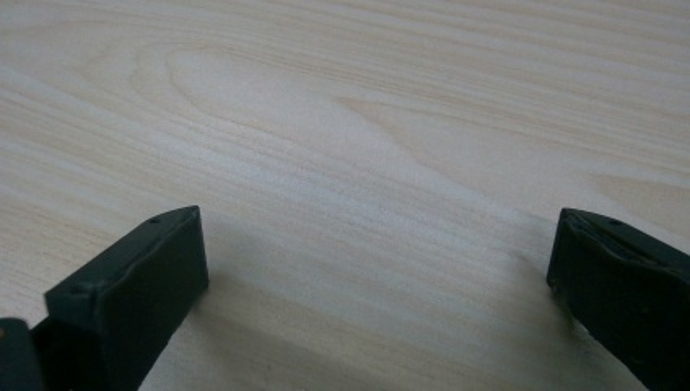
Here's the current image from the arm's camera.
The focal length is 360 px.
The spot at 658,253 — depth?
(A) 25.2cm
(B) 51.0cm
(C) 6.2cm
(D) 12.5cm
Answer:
(C) 6.2cm
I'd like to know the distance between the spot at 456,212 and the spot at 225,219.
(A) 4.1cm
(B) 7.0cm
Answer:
(B) 7.0cm
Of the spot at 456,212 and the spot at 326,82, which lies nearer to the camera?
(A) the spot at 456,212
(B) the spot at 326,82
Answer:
(A) the spot at 456,212
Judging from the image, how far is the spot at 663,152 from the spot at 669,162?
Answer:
0.4cm
